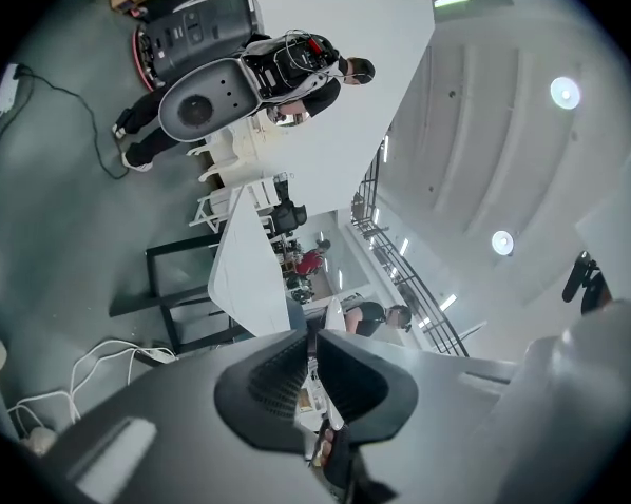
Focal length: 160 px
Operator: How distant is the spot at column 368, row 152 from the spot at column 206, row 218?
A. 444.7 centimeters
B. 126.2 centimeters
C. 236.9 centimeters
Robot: C
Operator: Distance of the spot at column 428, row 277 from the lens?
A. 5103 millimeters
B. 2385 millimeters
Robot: A
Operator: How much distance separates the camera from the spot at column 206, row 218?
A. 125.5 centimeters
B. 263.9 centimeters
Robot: A
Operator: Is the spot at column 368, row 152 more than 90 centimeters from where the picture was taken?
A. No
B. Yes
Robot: B
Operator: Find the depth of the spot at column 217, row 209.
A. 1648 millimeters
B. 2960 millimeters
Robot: A
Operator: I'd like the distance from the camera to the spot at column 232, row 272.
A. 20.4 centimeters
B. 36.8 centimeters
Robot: B
